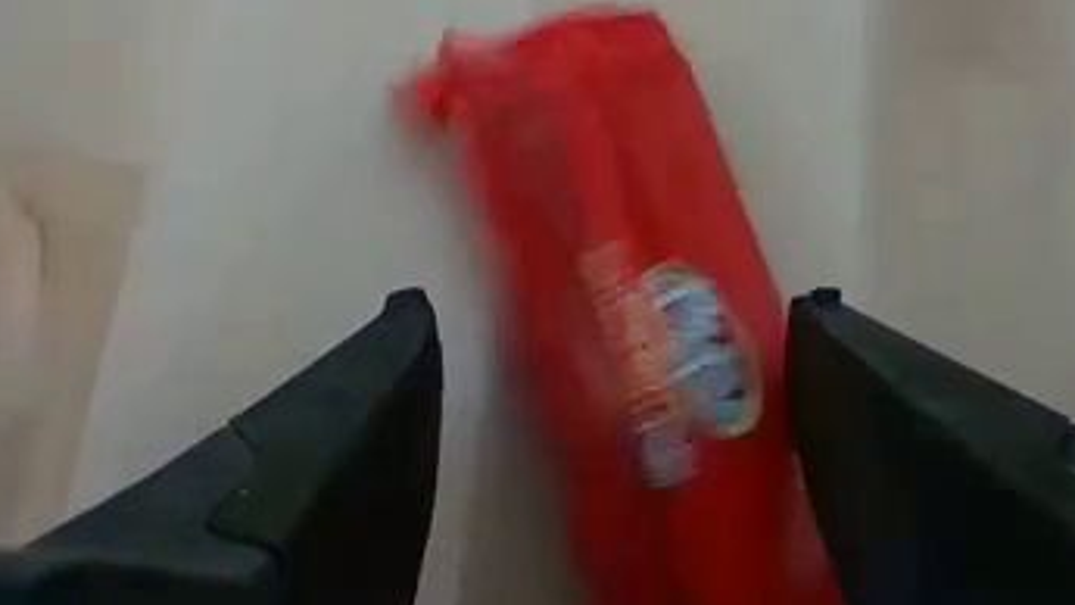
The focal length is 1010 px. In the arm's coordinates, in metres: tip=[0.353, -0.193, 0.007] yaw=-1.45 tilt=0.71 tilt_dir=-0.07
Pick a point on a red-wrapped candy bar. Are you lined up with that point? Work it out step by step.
Red-wrapped candy bar: at (649, 369)
Going straight down, the gripper lands at: (619, 338)
Gap right in the picture: about 0.002 m
Gap up in the picture: about -0.004 m
Picture right, in the arm's axes = (cos(yaw), sin(yaw)) = (cos(-1.45), sin(-1.45)) = (0.121, -0.993)
Picture up, in the arm's axes = (-sin(yaw), cos(yaw)) = (0.993, 0.121)
Move = gap right * picture right + gap up * picture up = 0.002 * (0.121, -0.993) + (-0.004) * (0.993, 0.121) = (-0.004, -0.002) m
New position = tip + move = (0.353, -0.193) + (-0.004, -0.002) = (0.349, -0.195) m
Length of the move = sqrt((-0.004)^2 + (-0.002)^2) = 0.004 m
Lined up (within 0.02 m)? 0.004 < 0.02, so yes
